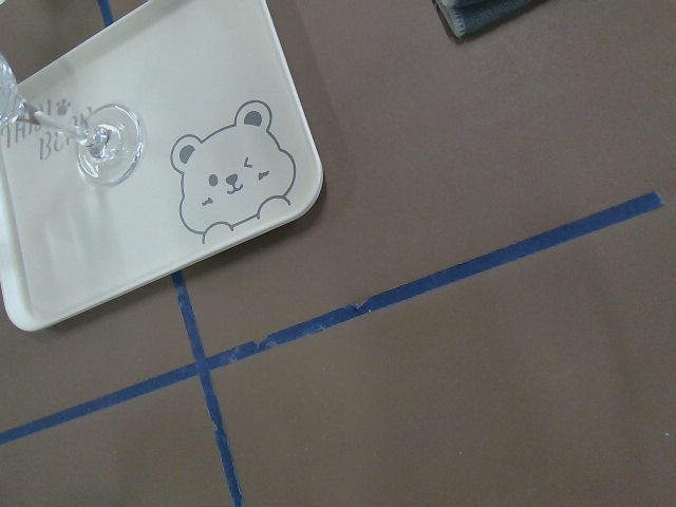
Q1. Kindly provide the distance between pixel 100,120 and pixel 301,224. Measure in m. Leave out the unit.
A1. 0.209

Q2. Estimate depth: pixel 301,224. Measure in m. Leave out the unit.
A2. 0.353

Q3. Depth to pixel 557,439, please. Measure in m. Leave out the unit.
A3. 0.287

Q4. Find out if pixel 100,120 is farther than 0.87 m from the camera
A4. No

